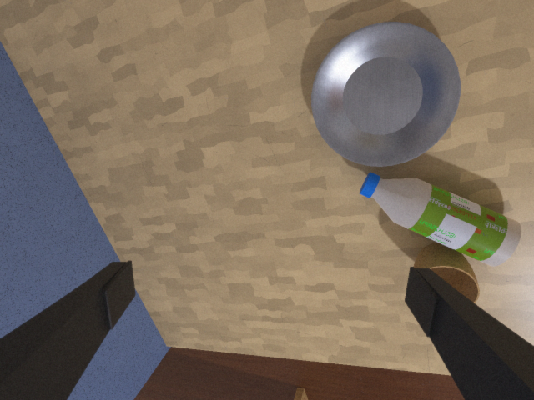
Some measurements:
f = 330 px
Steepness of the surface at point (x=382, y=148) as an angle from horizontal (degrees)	31
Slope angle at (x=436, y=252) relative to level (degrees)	82
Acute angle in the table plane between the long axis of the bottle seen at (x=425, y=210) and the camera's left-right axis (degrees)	18
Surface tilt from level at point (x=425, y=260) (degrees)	86
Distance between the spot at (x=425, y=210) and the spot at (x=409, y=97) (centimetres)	12.9
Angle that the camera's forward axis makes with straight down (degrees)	34
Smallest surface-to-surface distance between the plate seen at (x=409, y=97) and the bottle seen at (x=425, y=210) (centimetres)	0.7
